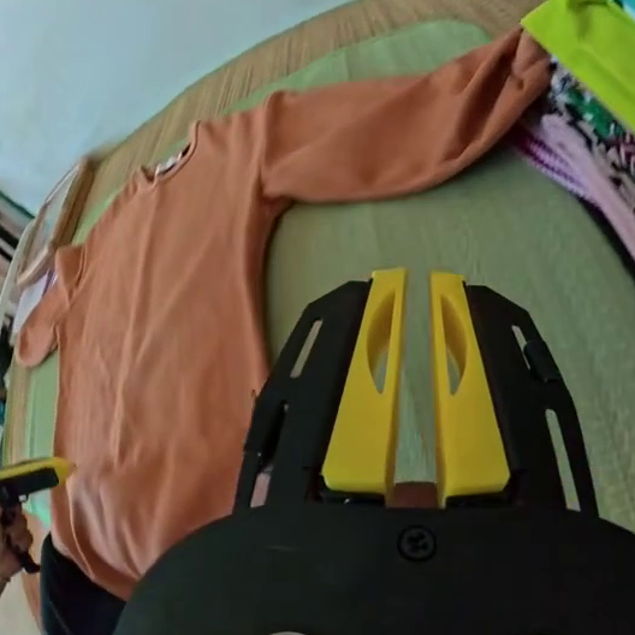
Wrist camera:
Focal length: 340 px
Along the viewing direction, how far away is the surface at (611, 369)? 18 cm.
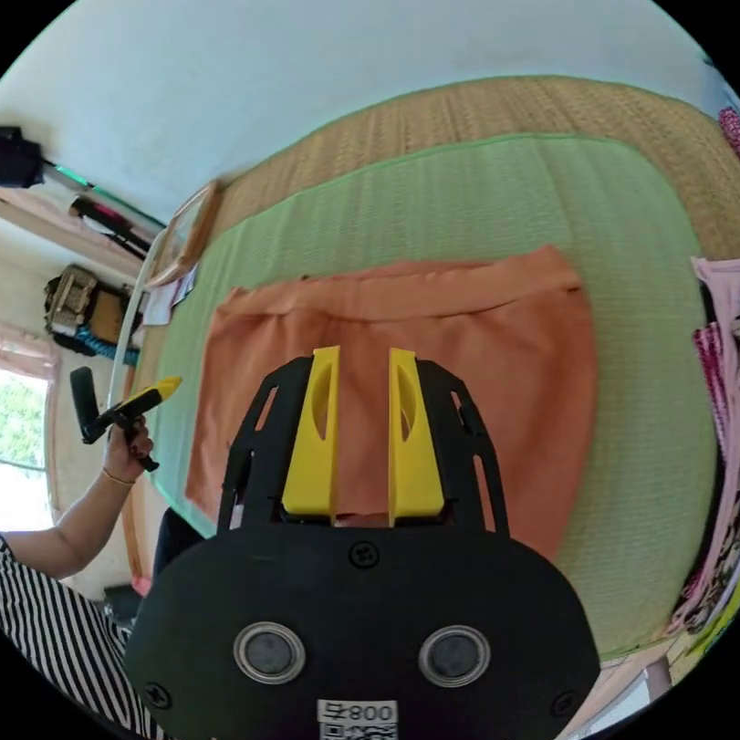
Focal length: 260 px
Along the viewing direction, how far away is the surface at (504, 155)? 27 cm.
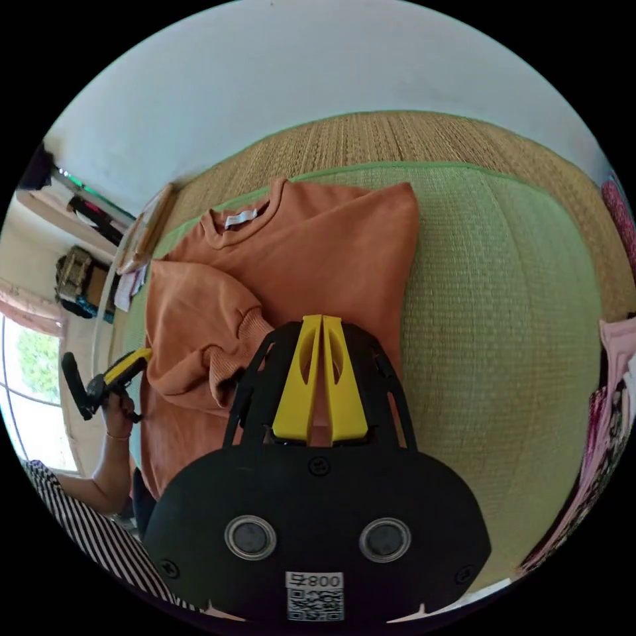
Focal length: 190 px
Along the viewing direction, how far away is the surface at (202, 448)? 22 cm.
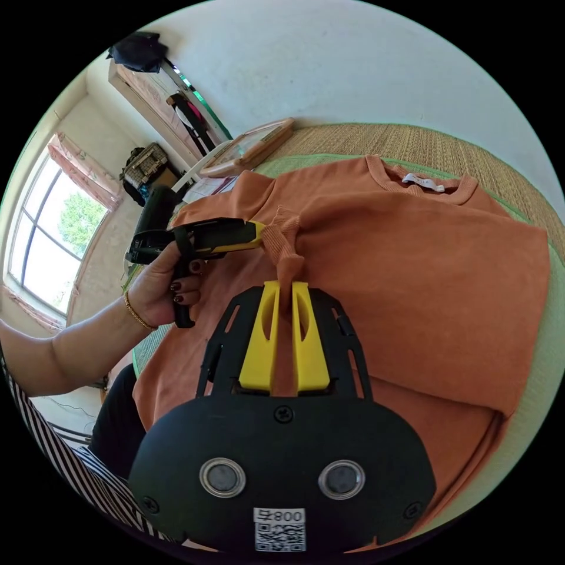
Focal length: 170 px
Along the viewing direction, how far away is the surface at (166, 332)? 30 cm.
